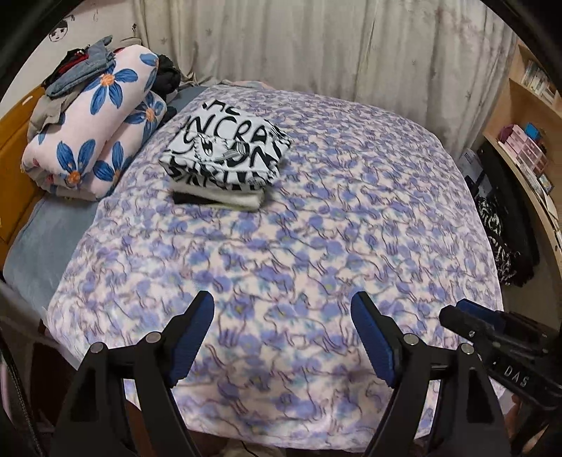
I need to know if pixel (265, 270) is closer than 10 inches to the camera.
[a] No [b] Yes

a

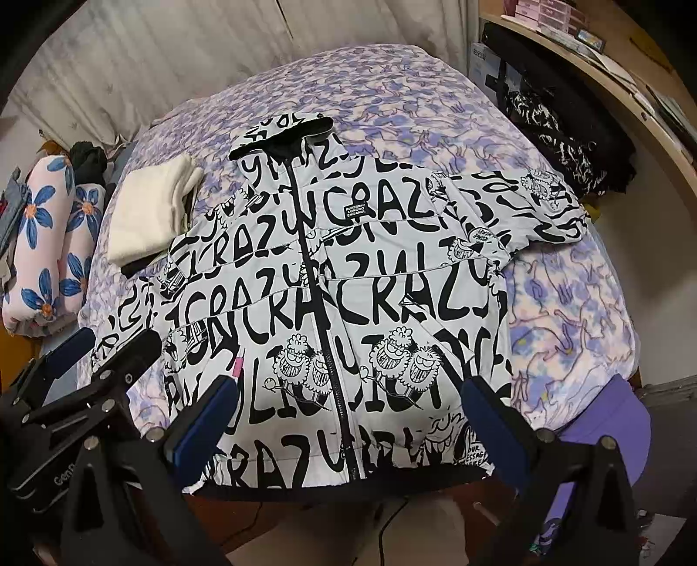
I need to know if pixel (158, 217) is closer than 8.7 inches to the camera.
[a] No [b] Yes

a

